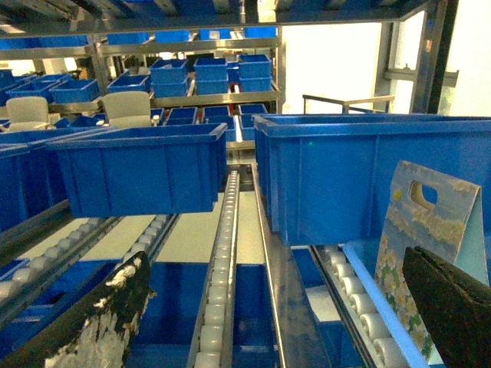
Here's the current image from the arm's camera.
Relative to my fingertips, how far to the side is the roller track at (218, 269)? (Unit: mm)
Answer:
Left 58 mm.
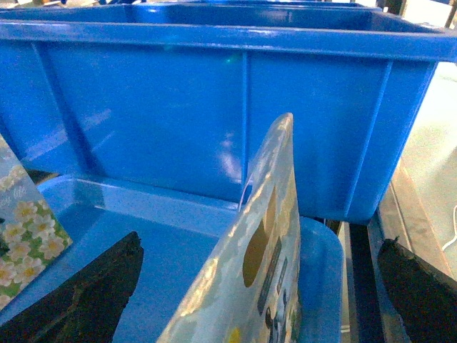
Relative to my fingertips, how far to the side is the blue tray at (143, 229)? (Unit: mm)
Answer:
Left 106 mm.
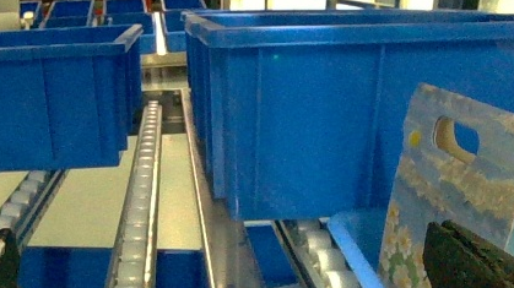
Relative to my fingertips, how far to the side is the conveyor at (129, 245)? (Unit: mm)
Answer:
Left 58 mm.
